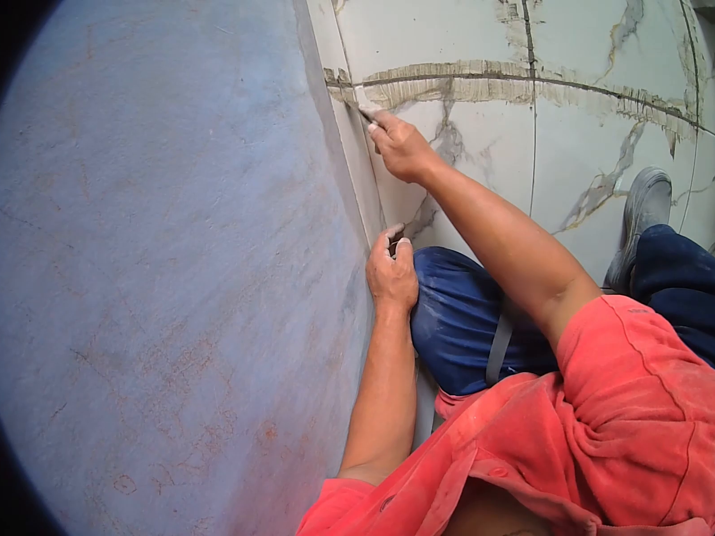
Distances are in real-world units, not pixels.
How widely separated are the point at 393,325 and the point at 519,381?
0.177m

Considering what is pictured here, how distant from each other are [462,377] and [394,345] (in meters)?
0.135

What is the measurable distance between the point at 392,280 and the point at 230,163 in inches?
9.81

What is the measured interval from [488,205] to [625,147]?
328 millimetres

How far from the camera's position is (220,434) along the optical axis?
0.158 meters

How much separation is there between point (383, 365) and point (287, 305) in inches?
6.39

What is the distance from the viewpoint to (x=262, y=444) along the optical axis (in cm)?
19.3

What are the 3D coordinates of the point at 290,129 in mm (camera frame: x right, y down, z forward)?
(-73, -142, 255)

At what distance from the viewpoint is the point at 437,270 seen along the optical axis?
0.376 meters

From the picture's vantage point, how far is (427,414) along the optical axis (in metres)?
0.539

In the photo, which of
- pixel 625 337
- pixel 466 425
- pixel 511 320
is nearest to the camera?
pixel 625 337

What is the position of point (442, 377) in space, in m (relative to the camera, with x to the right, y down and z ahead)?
(0.136, 0.182, 0.414)

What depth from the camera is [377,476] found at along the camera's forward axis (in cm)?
27.6

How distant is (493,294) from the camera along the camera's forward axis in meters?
0.361

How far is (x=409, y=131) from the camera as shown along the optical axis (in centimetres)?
33.2

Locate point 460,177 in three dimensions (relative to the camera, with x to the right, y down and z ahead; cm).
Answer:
(12.4, -11.1, 30.9)

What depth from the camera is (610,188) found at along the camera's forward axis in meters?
0.314

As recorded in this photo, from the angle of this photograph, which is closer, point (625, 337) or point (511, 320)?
point (625, 337)

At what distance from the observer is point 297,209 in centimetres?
27.4

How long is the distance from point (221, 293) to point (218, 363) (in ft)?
0.165

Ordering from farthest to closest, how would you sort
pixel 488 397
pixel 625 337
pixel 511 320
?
pixel 511 320 > pixel 488 397 > pixel 625 337

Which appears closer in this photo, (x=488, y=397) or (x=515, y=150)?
(x=488, y=397)
